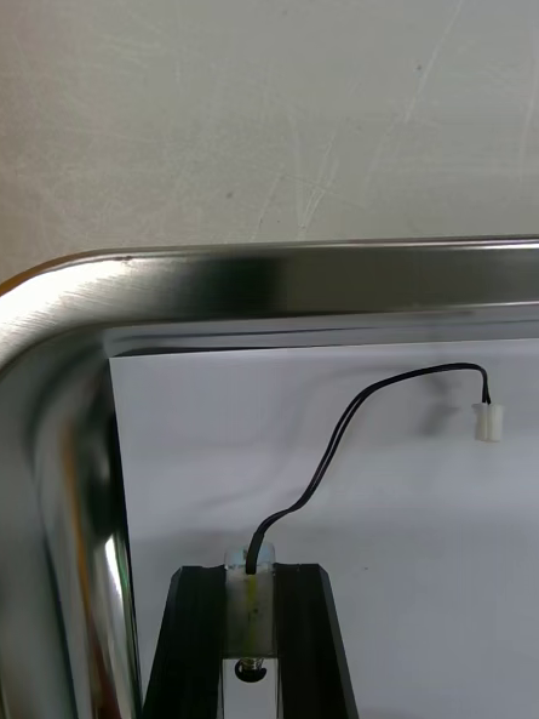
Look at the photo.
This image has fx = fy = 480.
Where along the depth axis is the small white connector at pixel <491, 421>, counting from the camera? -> 11.8cm.
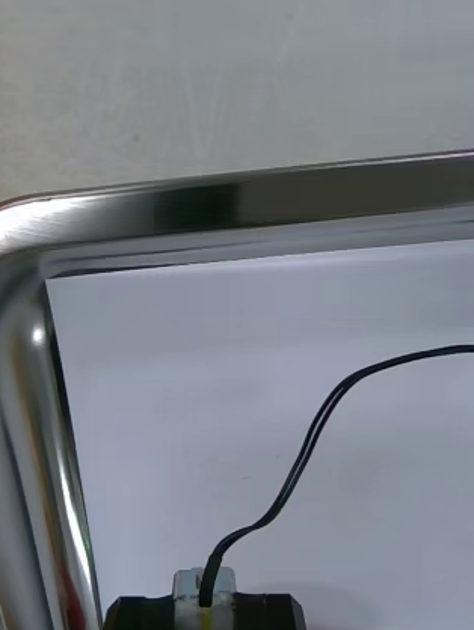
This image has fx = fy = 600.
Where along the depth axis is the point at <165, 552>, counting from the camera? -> 17.8cm.
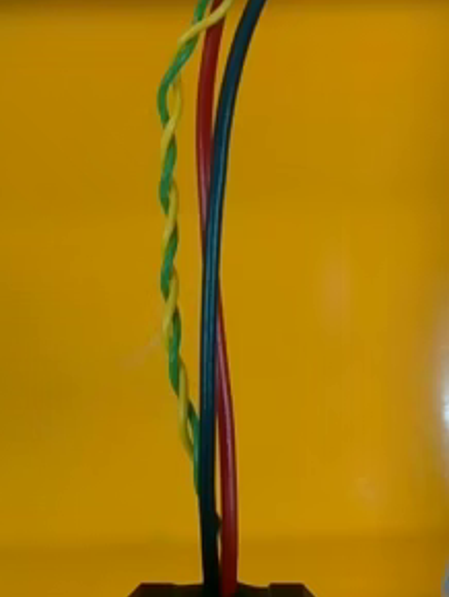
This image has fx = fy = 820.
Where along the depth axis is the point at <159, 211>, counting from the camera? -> 27.4cm.
